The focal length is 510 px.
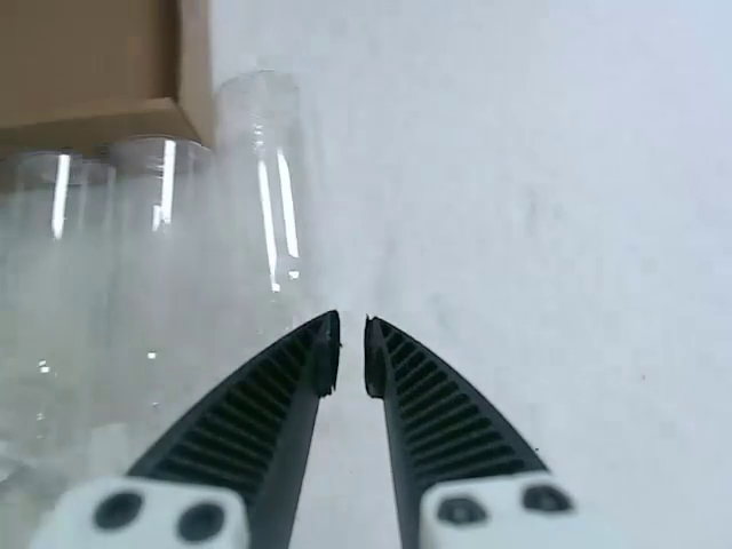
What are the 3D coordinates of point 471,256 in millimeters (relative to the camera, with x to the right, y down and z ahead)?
(45, -9, 244)

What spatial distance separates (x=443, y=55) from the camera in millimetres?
277

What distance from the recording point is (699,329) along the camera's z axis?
0.780ft

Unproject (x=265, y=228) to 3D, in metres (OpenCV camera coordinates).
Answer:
(-0.053, -0.022, 0.243)

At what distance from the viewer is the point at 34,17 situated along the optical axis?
28.1cm

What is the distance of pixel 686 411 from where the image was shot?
0.747 feet

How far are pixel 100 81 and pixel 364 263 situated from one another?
0.170 meters

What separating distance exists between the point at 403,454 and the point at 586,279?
0.585ft

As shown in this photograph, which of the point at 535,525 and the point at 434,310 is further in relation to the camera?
the point at 434,310

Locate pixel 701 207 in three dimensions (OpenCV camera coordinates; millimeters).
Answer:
(160, -33, 255)

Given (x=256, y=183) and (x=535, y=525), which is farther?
(x=256, y=183)

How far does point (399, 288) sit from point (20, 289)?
0.563 feet

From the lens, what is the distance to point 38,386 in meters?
0.225

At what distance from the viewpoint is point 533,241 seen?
0.247 metres

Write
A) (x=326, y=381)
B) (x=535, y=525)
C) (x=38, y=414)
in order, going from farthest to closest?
1. (x=38, y=414)
2. (x=326, y=381)
3. (x=535, y=525)

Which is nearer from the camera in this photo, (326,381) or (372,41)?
(326,381)

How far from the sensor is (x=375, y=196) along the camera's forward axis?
9.93 inches

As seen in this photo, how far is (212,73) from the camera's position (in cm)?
27.1

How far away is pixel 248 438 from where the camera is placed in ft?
0.307

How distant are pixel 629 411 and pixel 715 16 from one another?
229mm

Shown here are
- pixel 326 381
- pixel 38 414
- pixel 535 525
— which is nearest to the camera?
pixel 535 525

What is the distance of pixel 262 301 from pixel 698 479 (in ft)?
0.672

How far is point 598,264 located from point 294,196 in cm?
14.9
